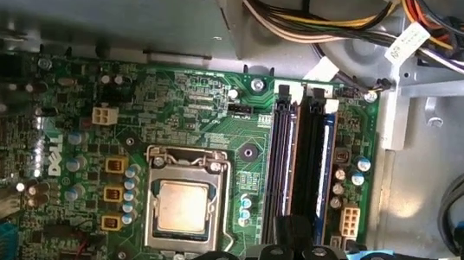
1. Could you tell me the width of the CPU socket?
About 5.0 cm.
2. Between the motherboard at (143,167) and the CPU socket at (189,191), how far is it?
I'd say 3.3 cm.
